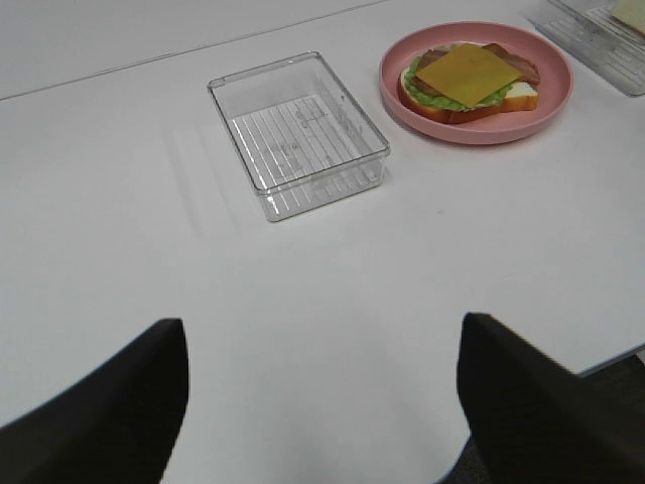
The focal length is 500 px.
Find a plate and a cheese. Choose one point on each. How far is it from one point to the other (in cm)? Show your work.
Plate: at (509, 126), depth: about 53.3 cm
Cheese: at (469, 73), depth: about 54.8 cm
Offset across the image: about 7.2 cm
Depth offset = 54.8 - 53.3 = 1.5 cm
Total distance = sqrt(offset across the image^2 + depth offset^2) = sqrt(7.2^2 + 1.5^2) = 7.4 cm
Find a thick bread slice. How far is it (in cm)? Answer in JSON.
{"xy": [522, 98], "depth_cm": 53.7}
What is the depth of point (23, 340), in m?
0.407
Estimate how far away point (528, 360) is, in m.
0.093
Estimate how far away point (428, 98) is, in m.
0.537
